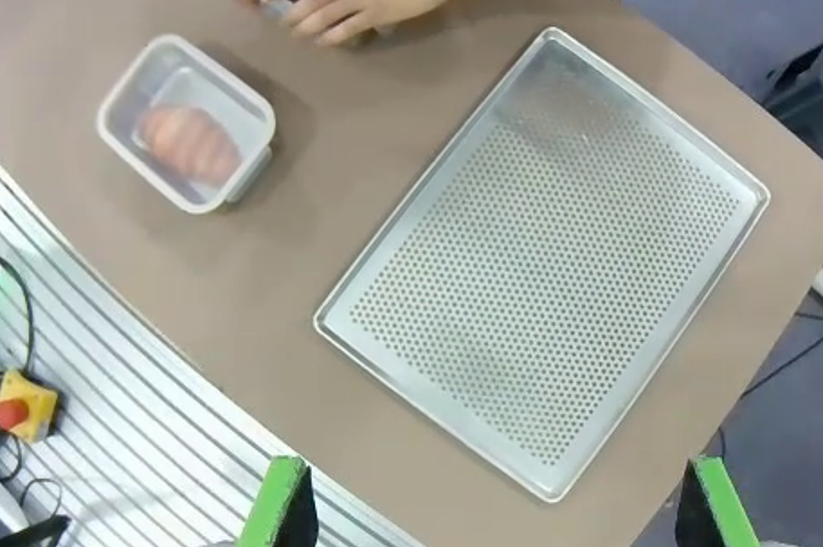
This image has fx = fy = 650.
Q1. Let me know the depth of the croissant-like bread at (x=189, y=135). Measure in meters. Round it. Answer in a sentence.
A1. Seen from the camera, the croissant-like bread at (x=189, y=135) lies at a depth of 0.60 metres.

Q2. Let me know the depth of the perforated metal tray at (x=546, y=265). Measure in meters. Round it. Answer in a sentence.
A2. Seen from the camera, the perforated metal tray at (x=546, y=265) lies at a depth of 0.65 metres.

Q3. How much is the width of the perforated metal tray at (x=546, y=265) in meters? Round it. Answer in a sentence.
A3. Edge to edge, the perforated metal tray at (x=546, y=265) spans 0.31 metres.

